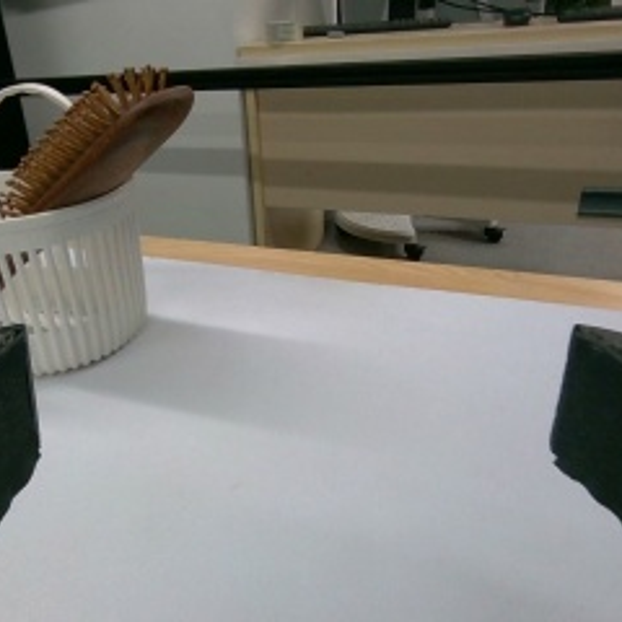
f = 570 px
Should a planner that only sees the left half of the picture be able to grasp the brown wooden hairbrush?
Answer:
yes
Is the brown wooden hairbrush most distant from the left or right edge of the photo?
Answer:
right
